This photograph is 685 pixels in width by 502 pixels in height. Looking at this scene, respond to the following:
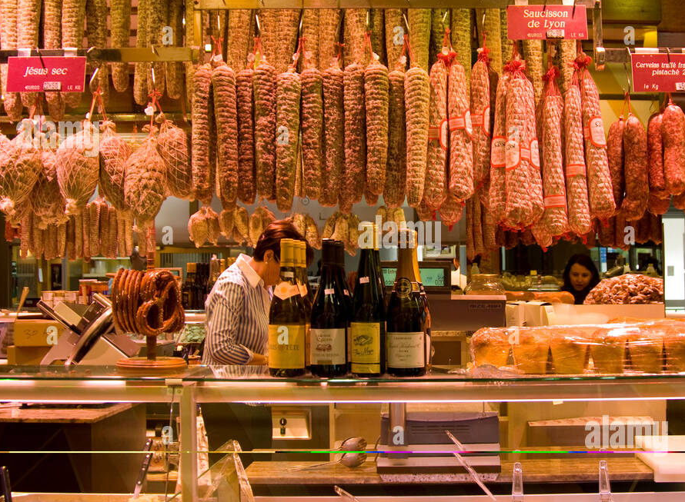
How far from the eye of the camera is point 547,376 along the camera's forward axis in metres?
2.11

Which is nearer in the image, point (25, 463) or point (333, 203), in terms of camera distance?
point (25, 463)

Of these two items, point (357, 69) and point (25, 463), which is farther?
point (357, 69)

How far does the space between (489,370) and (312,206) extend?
5.49 metres

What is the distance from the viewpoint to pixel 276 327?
2.24 meters

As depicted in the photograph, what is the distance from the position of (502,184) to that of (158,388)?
80.3 inches

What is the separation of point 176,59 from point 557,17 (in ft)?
6.24

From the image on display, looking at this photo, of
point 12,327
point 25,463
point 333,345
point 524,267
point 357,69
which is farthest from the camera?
point 524,267

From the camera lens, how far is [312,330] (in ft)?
7.27

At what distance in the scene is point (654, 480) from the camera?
9.25 feet

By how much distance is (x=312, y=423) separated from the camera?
12.1ft

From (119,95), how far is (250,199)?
3950mm

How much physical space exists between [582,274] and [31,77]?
16.3ft

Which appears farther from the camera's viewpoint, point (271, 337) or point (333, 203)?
point (333, 203)

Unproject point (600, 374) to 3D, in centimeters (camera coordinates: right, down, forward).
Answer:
(89, 42, 221)

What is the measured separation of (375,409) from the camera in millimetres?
4189

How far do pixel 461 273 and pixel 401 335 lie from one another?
5.52 meters

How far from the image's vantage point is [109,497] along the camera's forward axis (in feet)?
9.01

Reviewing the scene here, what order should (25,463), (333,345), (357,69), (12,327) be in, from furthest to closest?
(12,327), (357,69), (25,463), (333,345)

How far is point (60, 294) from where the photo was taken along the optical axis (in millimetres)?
7210

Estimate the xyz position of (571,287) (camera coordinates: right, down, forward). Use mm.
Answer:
(2259, 364, 6387)

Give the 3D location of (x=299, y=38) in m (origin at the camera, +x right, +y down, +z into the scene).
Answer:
(-0.24, -1.20, 3.82)

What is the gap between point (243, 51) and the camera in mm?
3766
